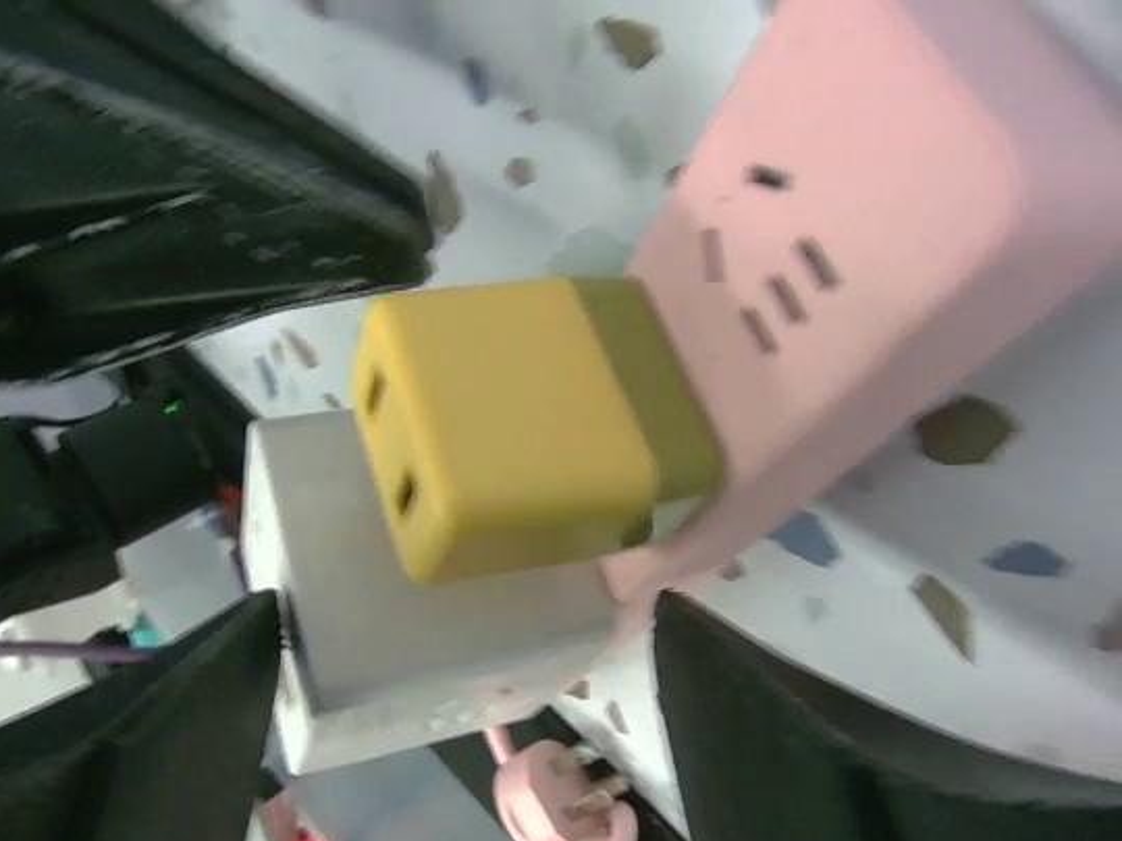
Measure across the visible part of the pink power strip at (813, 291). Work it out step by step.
Physical size ~ 4.8 cm
Endpoints: (702, 142), (910, 419)
Apparent size = sqrt((910 - 702)**2 + (419 - 142)**2) = 346 px
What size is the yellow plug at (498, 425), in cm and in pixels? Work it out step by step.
Physical size ~ 4.9 cm
Endpoints: (367, 447), (691, 394)
Apparent size = sqrt((691 - 367)**2 + (447 - 394)**2) = 328 px
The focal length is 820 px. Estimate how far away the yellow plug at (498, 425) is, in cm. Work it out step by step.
Distance from the camera = focal length * physical size / apparent size = 820 * 4.9 / 328 = 12.3 cm
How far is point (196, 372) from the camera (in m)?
0.394
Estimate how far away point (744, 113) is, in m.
0.105
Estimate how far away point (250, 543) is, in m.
0.167
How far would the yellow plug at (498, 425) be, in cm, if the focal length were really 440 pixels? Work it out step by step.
Distance from the camera = focal length * physical size / apparent size = 440 * 4.9 / 328 = 6.6 cm
